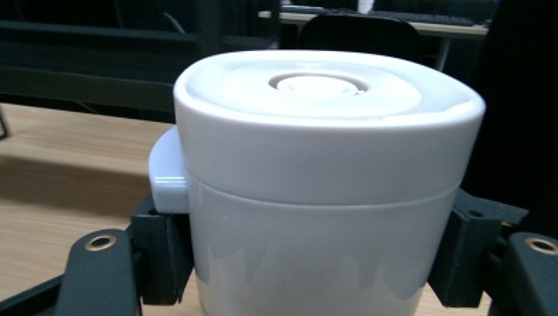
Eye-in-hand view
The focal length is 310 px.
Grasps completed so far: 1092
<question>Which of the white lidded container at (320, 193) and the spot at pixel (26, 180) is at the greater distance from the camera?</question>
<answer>the spot at pixel (26, 180)</answer>
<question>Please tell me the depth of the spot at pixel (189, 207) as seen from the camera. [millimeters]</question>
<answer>69 mm</answer>
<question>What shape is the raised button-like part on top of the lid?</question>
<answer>Round</answer>
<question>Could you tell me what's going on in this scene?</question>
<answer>A glossy white container with a lid sits between two dark gripper jaws, above a light wood-look surface. Behind it the room is mostly dark, with another pale desk and what looks like a dark chair back near the top.</answer>
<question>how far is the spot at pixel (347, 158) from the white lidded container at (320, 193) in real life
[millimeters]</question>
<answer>8 mm</answer>
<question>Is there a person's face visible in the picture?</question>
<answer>No, there's no face in view.</answer>
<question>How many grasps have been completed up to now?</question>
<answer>1092 grasps</answer>
